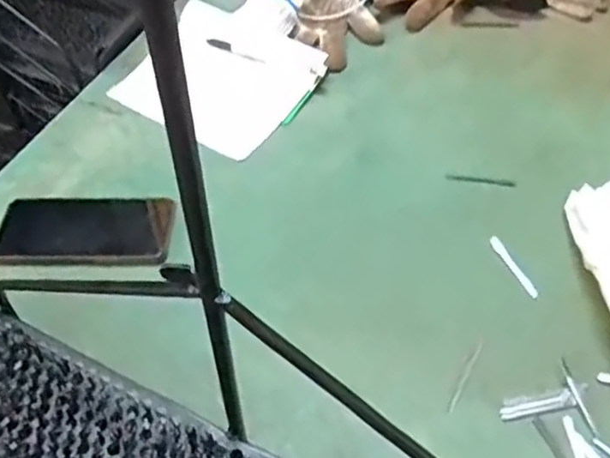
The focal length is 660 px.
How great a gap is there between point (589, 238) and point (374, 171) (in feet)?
0.709

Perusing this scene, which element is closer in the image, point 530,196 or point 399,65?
point 530,196

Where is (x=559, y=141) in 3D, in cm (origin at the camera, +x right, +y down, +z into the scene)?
(26.5, -9.2, 69.3)

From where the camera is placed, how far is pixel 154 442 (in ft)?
1.353

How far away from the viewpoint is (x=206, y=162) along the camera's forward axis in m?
0.632

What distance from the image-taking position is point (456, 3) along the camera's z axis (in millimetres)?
856

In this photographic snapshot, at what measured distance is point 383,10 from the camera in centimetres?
85.8

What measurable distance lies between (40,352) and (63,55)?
2.867ft

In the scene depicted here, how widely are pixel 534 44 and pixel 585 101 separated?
4.21 inches

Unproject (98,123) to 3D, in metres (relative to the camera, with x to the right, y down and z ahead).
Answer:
(-0.229, -0.117, 0.725)

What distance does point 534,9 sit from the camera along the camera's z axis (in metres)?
0.832

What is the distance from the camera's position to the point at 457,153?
0.689 metres

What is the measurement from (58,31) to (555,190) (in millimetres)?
900

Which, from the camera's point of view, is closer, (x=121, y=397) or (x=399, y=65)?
(x=121, y=397)

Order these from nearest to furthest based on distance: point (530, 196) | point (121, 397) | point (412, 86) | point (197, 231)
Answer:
point (197, 231), point (121, 397), point (530, 196), point (412, 86)

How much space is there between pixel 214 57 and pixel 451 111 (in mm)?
284

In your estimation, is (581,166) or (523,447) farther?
(581,166)

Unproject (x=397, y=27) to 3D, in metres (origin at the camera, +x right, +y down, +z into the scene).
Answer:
(0.117, -0.256, 0.837)

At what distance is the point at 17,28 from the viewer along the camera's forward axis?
3.927 ft

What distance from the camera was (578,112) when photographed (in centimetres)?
72.3

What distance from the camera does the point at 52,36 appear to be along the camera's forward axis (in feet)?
3.790

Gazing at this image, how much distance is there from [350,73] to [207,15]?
19.5 centimetres

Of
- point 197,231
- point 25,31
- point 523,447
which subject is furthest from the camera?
point 25,31
